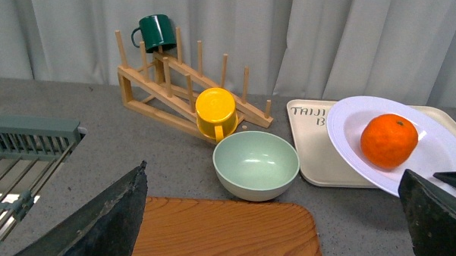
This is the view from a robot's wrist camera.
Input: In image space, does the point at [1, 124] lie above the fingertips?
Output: Yes.
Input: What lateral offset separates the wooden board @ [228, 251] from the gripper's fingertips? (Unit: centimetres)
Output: Maybe 2.8 cm to the left.
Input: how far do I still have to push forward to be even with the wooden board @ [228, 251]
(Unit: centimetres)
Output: Roughly 17.5 cm.
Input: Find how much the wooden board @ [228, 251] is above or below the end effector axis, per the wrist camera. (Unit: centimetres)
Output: You need 27.2 cm down.
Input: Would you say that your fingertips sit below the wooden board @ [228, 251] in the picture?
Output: No.
